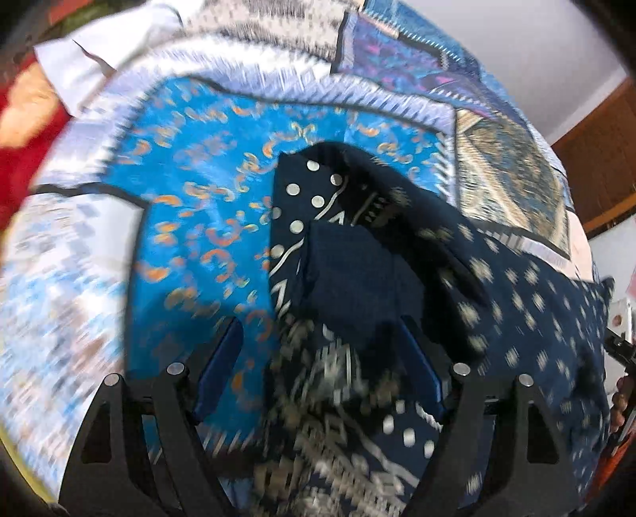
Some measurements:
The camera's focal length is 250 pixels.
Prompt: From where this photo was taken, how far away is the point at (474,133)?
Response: The camera is 18.6 centimeters from the point at (474,133).

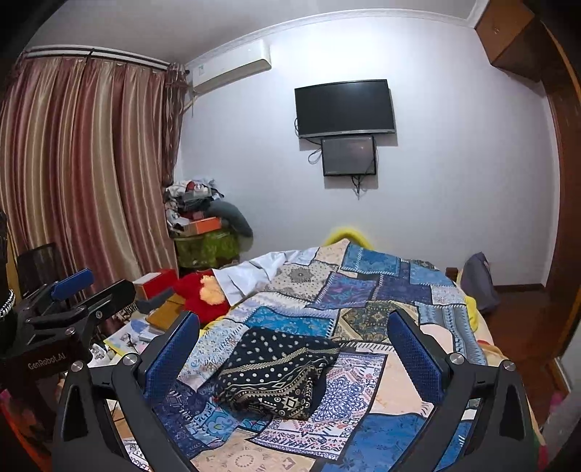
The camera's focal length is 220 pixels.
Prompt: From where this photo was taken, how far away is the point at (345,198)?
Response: The camera is 167.7 centimeters from the point at (345,198).

